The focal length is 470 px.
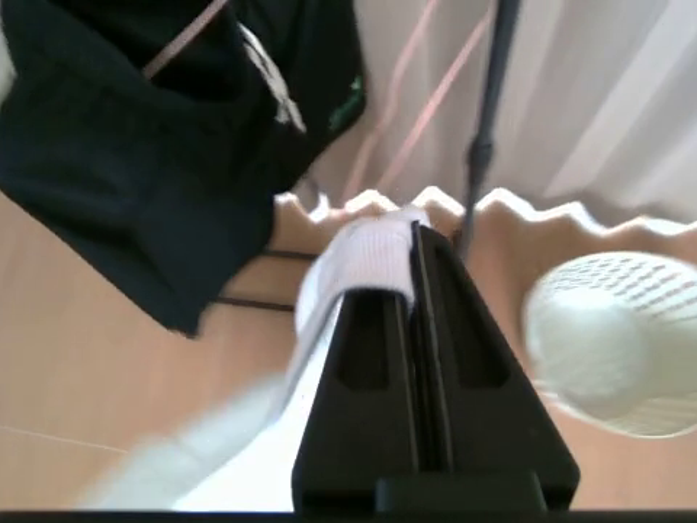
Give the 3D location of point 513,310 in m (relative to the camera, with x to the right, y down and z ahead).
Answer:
(0.464, 0.137, 1.300)

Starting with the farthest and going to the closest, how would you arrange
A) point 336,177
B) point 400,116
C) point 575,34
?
1. point 336,177
2. point 400,116
3. point 575,34

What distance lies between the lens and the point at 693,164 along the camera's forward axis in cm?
96.7

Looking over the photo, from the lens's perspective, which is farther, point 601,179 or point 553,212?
point 553,212

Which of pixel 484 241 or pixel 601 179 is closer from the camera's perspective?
pixel 601 179

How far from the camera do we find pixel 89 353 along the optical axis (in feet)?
4.772

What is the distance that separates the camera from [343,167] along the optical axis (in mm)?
1233

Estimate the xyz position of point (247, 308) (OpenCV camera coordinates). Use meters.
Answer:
(-0.301, 0.143, 1.435)

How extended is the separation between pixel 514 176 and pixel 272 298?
77.5cm

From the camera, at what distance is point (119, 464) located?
1.328 m

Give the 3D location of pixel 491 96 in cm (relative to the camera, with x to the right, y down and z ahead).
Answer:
(14.0, -16.0, 45.2)

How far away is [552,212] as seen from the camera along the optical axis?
4.404 ft

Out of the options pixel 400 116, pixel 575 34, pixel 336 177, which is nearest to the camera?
pixel 575 34

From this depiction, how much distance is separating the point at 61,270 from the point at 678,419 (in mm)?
1766

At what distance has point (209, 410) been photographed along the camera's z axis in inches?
52.92

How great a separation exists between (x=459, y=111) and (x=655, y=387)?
822 millimetres

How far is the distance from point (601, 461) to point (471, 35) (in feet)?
3.445

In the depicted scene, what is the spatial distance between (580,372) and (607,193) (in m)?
0.469

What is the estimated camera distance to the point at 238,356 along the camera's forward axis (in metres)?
1.392

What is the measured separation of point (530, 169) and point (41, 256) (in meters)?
1.551

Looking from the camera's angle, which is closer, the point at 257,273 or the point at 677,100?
the point at 677,100

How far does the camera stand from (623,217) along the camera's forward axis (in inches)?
49.77

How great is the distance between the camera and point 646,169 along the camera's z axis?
1.018 meters
